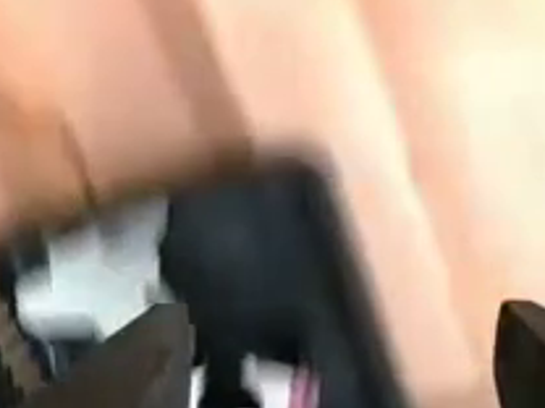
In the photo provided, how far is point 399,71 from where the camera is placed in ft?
0.689

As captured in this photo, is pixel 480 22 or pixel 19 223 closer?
pixel 480 22

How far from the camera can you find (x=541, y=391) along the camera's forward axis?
0.299ft

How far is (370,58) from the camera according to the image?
0.209 metres

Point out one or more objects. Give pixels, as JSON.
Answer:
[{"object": "black wire basket", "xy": [210, 383]}]

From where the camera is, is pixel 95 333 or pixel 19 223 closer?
pixel 95 333

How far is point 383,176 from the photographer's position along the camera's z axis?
0.221m

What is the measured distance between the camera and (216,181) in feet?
0.732

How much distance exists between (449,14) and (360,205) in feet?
0.178

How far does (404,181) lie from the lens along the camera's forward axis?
0.221 m

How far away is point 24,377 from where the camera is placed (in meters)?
0.205

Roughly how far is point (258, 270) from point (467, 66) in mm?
72

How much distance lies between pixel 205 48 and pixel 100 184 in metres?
0.047

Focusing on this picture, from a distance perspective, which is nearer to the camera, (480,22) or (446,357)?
(480,22)

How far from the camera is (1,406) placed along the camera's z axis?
20.7 centimetres

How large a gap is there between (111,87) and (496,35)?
0.317 ft

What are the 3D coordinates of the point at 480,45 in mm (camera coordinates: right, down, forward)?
(51, -39, 206)

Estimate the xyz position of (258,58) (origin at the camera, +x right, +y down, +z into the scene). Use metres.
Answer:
(-0.003, -0.036, 0.211)
